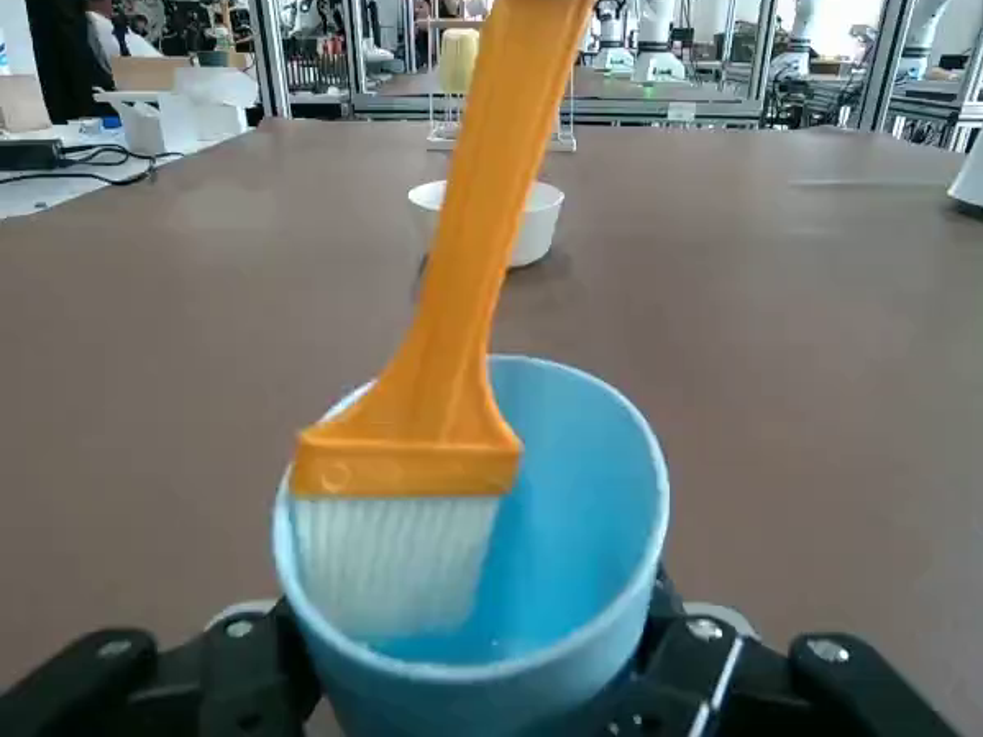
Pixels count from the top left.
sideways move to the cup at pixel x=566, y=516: 0.7 inches to the right
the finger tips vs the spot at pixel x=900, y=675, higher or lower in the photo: higher
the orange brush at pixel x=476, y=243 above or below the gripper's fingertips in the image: above
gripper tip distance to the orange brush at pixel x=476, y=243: 3.4 inches
